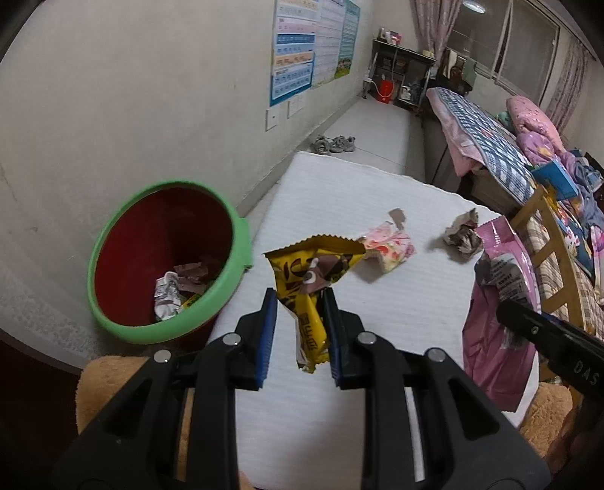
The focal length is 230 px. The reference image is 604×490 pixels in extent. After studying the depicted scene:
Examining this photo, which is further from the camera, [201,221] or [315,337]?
[201,221]

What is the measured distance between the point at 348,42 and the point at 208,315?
5.601 ft

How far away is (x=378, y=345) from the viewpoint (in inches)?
2.79

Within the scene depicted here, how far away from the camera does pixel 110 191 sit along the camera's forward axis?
334mm

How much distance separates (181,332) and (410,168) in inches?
58.29

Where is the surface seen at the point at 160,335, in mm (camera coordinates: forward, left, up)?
(182, 137, -96)

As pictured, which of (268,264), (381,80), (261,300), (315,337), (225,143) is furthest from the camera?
(381,80)

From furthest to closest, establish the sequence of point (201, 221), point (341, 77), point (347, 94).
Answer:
point (347, 94), point (341, 77), point (201, 221)

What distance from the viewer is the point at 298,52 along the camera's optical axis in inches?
28.30

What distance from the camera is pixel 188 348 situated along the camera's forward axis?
0.23m

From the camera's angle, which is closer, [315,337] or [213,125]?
[315,337]

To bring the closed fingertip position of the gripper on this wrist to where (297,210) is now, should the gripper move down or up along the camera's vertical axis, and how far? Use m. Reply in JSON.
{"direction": "up", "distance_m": 0.076}

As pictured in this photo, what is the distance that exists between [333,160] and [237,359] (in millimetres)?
429

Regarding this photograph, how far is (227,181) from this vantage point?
2.406 feet

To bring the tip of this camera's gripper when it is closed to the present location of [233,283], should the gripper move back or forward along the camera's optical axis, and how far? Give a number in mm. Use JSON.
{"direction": "forward", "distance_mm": 112}

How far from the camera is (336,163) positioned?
0.43 metres

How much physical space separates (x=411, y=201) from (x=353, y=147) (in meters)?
1.05

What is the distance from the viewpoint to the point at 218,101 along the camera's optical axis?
1.673 feet

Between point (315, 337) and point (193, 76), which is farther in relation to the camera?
point (193, 76)

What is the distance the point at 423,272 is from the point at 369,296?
10.0cm

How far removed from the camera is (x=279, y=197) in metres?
0.36

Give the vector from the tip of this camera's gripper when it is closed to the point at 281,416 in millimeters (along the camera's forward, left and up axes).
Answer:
(47, 19, -141)

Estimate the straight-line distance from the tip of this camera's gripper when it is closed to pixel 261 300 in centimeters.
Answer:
13.9

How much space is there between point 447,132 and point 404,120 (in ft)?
4.02

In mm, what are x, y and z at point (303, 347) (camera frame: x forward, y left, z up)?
(94, -1, -48)

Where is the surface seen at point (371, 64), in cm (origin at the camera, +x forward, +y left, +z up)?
(194.5, -77.7, 191.2)

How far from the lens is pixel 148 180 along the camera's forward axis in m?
0.42
